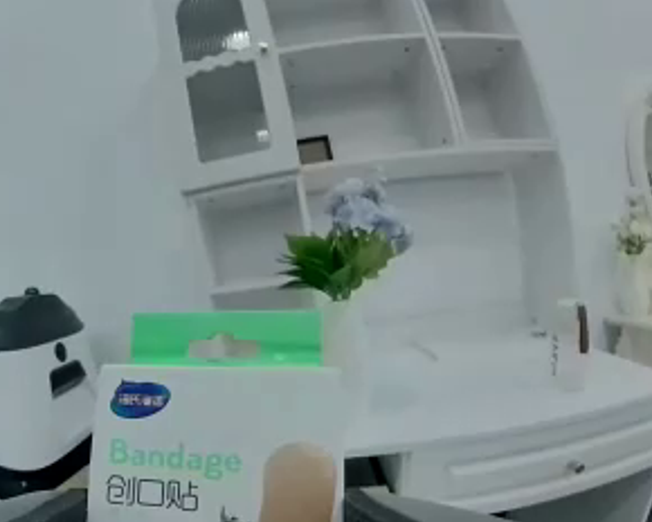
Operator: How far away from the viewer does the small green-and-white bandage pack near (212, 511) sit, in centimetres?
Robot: 6.3 cm from the camera.
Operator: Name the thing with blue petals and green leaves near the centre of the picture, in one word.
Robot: Flowers
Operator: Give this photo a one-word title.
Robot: Bandage
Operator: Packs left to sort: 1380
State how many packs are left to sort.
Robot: 1380 packs
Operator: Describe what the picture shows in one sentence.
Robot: A green and white box of bandages is held up close in front of a white desk with shelves, with a vase of blue flowers behind it.
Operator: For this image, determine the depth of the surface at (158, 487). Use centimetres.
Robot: The depth is 6.2 cm.
